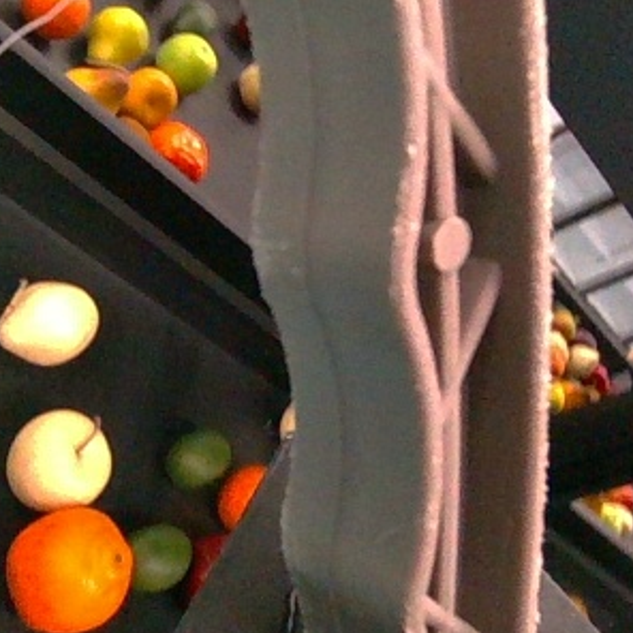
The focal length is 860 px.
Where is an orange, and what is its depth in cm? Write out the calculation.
Location: (71, 559)
Edges: (7, 570), (131, 570)
Size in pixels = 131 - 7 = 124 px
Real size ~ 9.0 cm
Distance from the camera = focal length * real size / size in pixels = 860 * 9.0 / 124 = 62.4 cm
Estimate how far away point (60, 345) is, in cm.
71.6
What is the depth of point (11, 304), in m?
0.722
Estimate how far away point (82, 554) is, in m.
0.611
